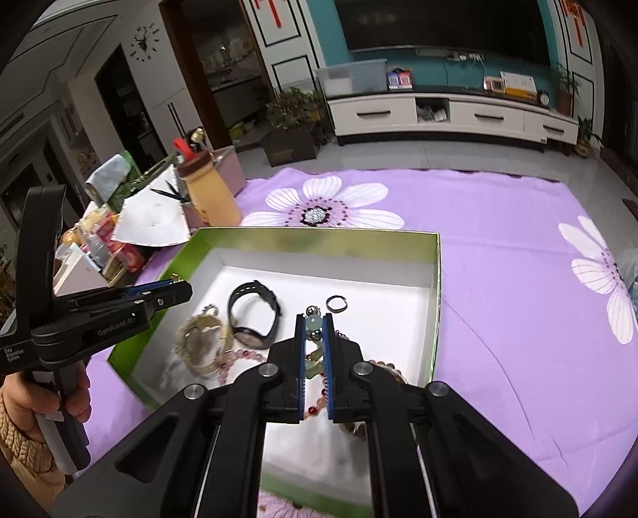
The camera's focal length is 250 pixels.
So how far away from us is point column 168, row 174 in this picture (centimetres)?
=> About 42.5 centimetres.
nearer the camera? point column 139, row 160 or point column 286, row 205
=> Point column 286, row 205 is closest.
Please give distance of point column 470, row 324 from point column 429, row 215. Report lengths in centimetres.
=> Just about 16.8 centimetres.
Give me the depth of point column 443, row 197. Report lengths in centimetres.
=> Somewhere near 32.5 centimetres.
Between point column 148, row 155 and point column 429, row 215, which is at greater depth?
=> The more distant is point column 148, row 155.
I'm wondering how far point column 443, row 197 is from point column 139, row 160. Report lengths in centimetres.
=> Around 406.6 centimetres.
